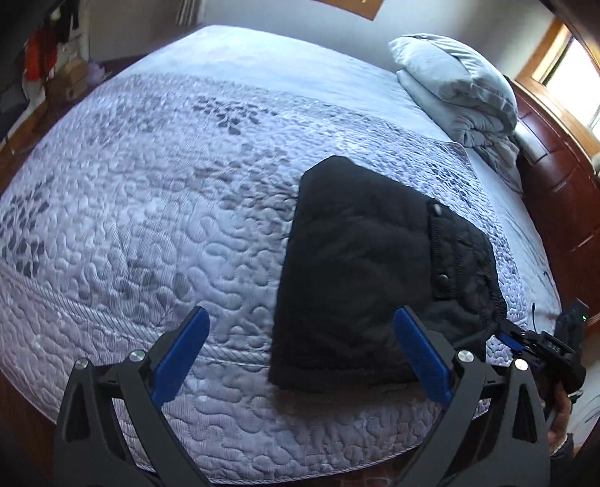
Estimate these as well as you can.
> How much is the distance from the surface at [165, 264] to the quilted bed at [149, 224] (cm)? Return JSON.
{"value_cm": 6.1}
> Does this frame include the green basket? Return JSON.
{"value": false}
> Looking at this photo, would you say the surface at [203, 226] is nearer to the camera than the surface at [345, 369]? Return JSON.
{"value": false}
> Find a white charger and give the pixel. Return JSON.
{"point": null}
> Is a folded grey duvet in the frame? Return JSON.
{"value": true}
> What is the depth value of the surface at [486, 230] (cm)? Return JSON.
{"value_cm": 49.2}
